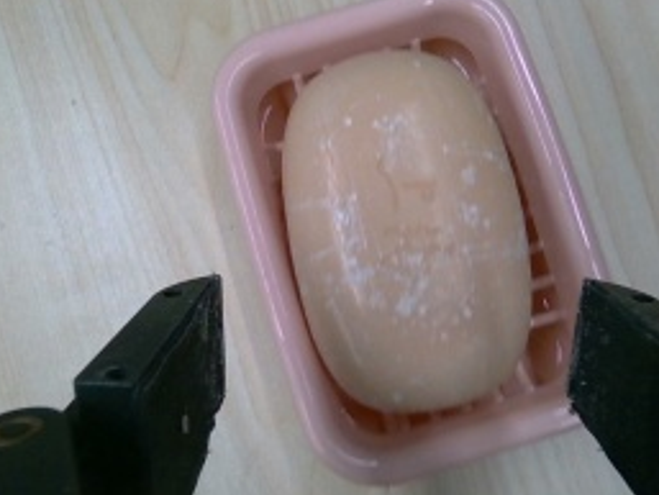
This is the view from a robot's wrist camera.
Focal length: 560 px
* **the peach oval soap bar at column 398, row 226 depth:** 12.7 cm
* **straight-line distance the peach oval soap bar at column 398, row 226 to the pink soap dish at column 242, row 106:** 5.2 cm
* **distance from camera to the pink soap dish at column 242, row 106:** 14.4 cm
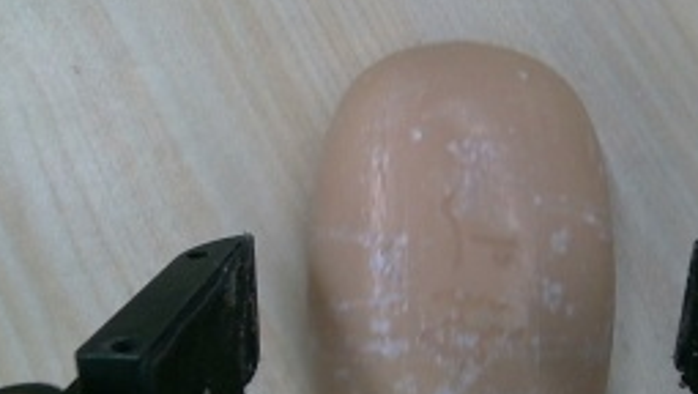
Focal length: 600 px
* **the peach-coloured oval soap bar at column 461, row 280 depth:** 10.1 cm
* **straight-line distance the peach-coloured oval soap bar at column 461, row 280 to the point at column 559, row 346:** 2.1 cm
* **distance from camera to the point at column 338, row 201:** 10.8 cm
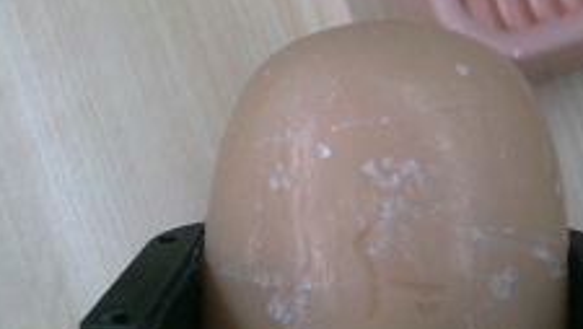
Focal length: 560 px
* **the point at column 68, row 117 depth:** 16.9 cm
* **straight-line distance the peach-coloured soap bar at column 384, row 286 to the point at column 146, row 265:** 3.4 cm
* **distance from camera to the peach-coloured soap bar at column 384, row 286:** 6.9 cm
